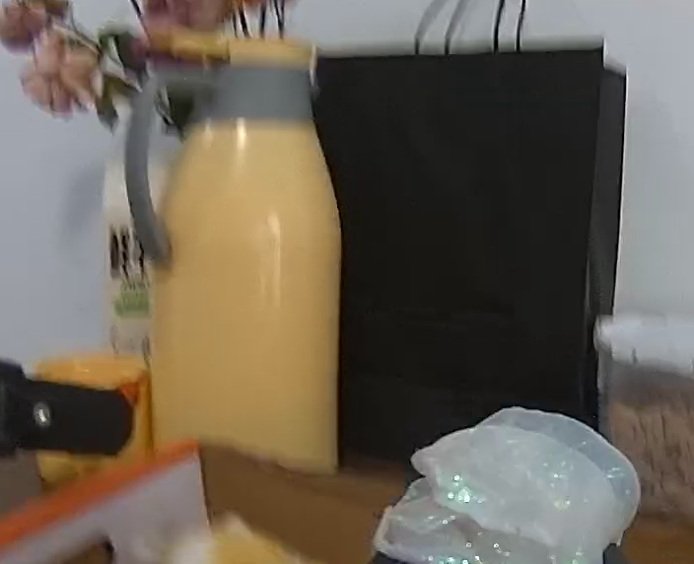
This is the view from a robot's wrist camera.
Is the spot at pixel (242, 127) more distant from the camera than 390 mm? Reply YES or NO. YES
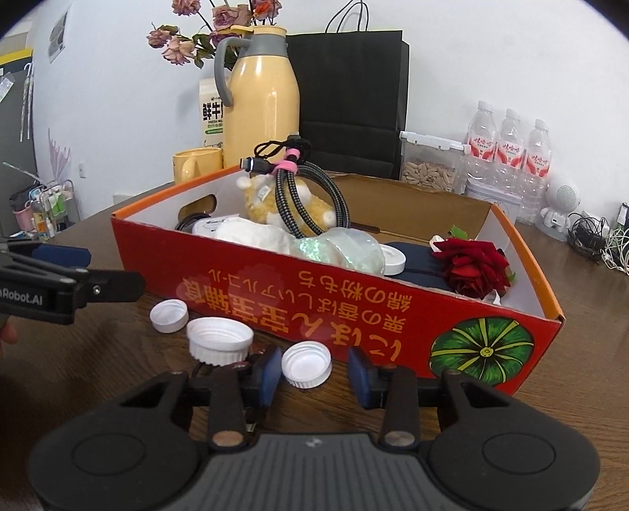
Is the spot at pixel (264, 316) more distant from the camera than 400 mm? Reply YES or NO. NO
